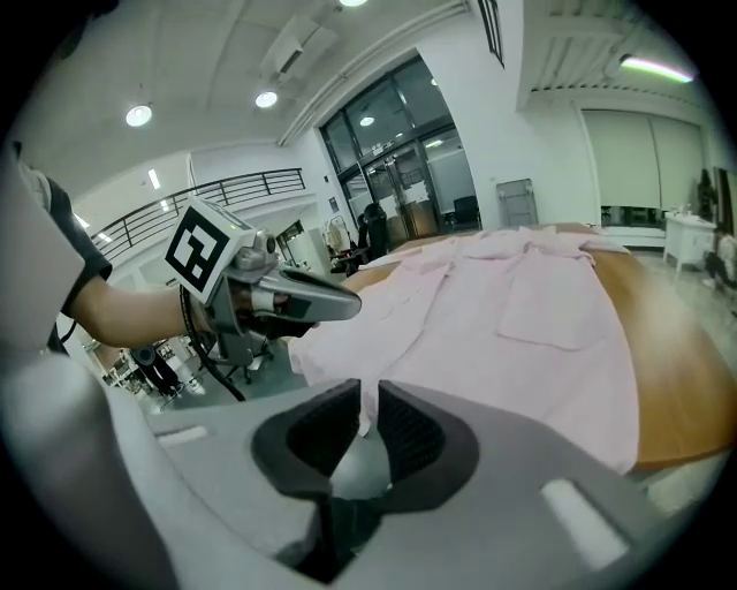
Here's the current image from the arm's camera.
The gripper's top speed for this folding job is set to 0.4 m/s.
closer to camera: the point at (x=506, y=396) or the point at (x=487, y=290)?
the point at (x=506, y=396)
Quick sanity check: the shirt at (x=518, y=333) more than 9 cm out from the camera? True or false?
true
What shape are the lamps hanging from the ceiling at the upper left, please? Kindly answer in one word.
Round
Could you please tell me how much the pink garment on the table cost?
I'm sorry, but the garment's price can't be told from this photo.
is the point at (x=501, y=371) behind the point at (x=501, y=204) depth-wise
True or false?
false
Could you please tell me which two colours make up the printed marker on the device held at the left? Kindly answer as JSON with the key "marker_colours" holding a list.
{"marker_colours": ["black", "white"]}
Depth of the point at (x=257, y=319) from the viewer?
approx. 16.0 cm
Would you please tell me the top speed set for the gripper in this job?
The gripper's top speed is set to 0.4 m/s.
